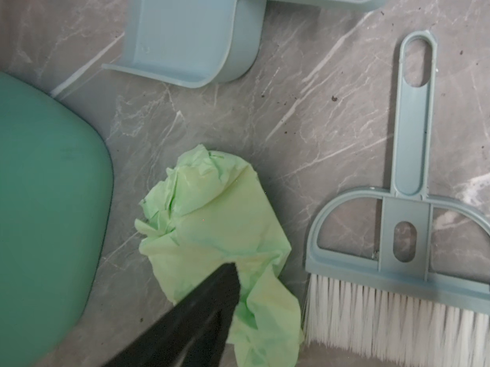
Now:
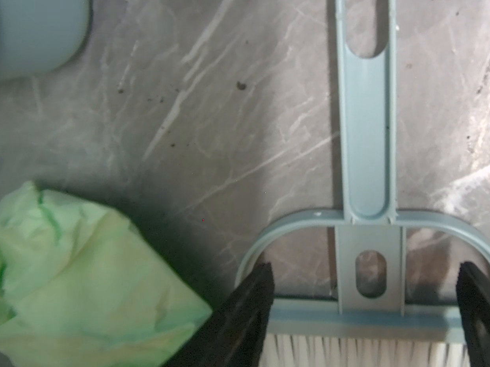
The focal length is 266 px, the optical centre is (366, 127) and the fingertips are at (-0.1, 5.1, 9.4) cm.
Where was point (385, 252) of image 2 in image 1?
[417, 224]
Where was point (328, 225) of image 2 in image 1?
[378, 197]
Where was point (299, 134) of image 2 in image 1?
[366, 133]
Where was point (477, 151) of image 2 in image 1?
[489, 158]
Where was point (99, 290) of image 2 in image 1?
[229, 217]
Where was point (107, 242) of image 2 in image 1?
[242, 185]
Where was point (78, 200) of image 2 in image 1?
[233, 155]
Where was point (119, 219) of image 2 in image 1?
[252, 171]
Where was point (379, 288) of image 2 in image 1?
[409, 256]
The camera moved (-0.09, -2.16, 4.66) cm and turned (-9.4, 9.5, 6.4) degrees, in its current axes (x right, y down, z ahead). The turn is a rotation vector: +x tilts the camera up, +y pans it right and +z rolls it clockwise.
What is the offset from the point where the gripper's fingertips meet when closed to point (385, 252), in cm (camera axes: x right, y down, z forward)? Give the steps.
Match in image 1: (417, 224)
Lens distortion: small
With the camera's turn undone = (417, 224) rotated by (9.4, -9.5, -6.4) degrees = (379, 172)
Disparity in y = 172 - 252 = -80 px
Pixels from centre = 172 - 127 = 45 px
Depth = (focal length · move down - pixels from centre · move ahead) / disparity = (266 · (-2.16) - 45 · 4.66) / (-80) = (-574.56 - 209.7) / (-80) = -784.26 / (-80) = 9.8 cm
Right of the camera ≈ 0.7 cm
Down from the camera ≈ 4.3 cm
From the fingertips = (right, down, depth) - fingertips = (0.7, 4.3, 9.8) - (-0.1, 5.1, 9.4) = (0.8, -0.8, 0.4) cm
Between the fingers? maybe
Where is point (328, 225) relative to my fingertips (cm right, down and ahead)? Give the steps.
Match in image 1: (378, 197)
Lens distortion: small
With the camera's turn undone = (378, 197) rotated by (9.4, -9.5, -6.4) degrees = (339, 153)
Disparity in y = 153 - 225 = -72 px
Pixels from centre = 153 - 127 = 26 px
Depth = (focal length · move down - pixels from centre · move ahead) / disparity = (266 · (-2.16) - 26 · 4.66) / (-72) = (-574.56 - 121.16) / (-72) = -695.72 / (-72) = 9.7 cm
Right of the camera ≈ -1.3 cm
Down from the camera ≈ 3.4 cm
From the fingertips = (right, down, depth) - fingertips = (-1.3, 3.4, 9.7) - (-0.1, 5.1, 9.4) = (-1.2, -1.7, 0.3) cm
Between the fingers? maybe
